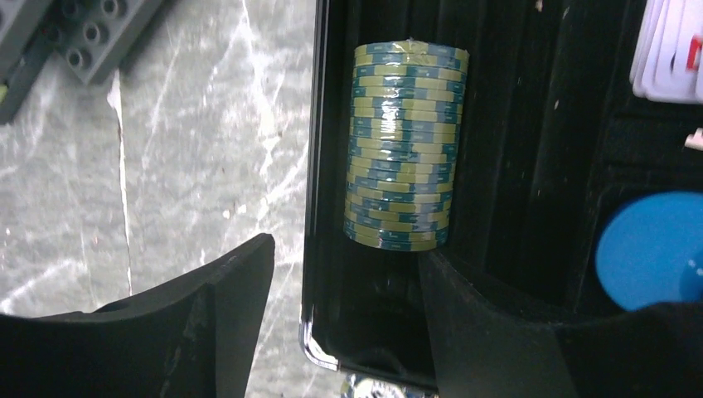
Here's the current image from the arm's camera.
The depth of the blue disc at column 655, row 249 is 5.1 in.
